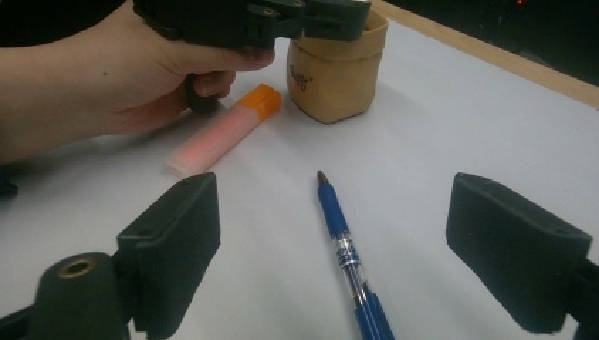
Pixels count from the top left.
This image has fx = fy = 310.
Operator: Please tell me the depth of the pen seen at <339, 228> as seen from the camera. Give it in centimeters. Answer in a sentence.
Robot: The z-distance from the camera to the pen seen at <339, 228> is 18.3 centimeters.
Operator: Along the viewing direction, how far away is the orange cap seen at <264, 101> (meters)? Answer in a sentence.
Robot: Seen from the camera, the orange cap seen at <264, 101> lies at a depth of 0.265 meters.
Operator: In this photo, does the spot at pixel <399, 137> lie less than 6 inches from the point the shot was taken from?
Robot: no
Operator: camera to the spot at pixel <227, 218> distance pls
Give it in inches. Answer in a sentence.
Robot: Seen from the camera, the spot at pixel <227, 218> lies at a depth of 7.8 inches.
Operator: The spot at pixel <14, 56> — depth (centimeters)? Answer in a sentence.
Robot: The spot at pixel <14, 56> is at a depth of 17.6 centimeters.
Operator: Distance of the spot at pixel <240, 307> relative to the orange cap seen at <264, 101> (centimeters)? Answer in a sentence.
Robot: Between the orange cap seen at <264, 101> and the spot at pixel <240, 307>, the distance is 16.7 centimeters.
